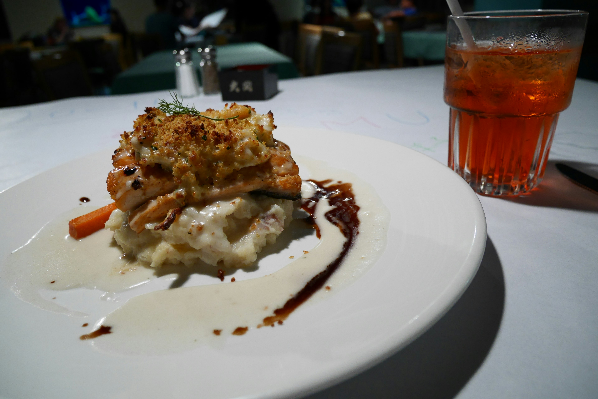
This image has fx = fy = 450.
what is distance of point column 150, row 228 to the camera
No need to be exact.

10 in

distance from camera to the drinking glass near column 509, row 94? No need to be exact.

11 in

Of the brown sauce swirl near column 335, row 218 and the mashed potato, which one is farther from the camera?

the brown sauce swirl

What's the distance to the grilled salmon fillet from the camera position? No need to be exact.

10 in

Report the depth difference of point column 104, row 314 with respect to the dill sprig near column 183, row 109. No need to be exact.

-3 in

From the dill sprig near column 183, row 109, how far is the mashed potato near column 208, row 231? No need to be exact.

4 in

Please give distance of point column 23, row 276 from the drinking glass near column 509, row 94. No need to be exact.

11 in

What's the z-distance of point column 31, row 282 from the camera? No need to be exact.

9 in

